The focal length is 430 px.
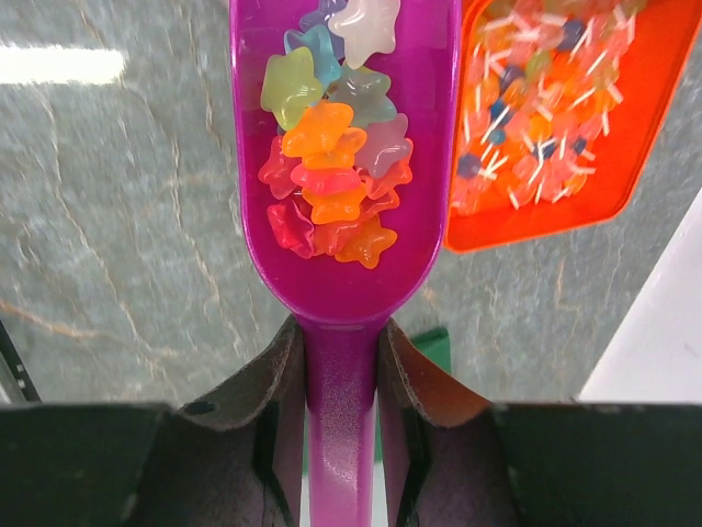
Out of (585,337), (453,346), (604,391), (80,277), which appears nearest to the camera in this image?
(80,277)

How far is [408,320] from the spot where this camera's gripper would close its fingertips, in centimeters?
32.3

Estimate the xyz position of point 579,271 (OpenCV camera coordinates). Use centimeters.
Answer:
(27.6, 0.8, 50.9)

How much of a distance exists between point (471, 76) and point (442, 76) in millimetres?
234

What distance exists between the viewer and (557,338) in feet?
1.90

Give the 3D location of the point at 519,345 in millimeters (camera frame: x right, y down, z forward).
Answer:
(223, 105, 558)

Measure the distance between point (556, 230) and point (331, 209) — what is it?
0.31 m

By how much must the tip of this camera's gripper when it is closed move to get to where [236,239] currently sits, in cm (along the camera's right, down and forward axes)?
(-8.9, -4.1, 19.5)

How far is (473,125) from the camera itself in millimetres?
340

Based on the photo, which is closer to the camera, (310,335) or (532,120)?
(310,335)

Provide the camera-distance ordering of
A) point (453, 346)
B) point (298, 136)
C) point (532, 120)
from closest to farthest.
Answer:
point (298, 136), point (532, 120), point (453, 346)

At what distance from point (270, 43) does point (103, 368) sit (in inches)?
14.26

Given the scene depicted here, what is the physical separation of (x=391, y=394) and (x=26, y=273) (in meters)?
0.32

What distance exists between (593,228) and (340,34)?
456 mm

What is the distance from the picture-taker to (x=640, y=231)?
501mm

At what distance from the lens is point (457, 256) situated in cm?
43.2

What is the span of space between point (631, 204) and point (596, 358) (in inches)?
11.01

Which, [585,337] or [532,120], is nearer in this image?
[532,120]

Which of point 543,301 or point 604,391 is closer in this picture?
point 543,301

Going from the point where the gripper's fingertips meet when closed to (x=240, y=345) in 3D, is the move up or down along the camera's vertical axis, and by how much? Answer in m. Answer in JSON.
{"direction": "down", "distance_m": 0.056}

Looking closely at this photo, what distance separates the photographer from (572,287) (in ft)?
1.71

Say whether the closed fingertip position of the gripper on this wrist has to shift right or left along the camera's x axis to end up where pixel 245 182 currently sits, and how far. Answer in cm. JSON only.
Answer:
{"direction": "left", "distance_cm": 2.8}

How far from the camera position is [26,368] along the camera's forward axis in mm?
351

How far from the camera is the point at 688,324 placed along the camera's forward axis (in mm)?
536

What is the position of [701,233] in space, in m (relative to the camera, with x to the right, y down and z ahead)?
(0.423, -0.038, 0.509)

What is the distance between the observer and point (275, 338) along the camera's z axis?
11.9cm

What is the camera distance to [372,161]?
4.64 inches
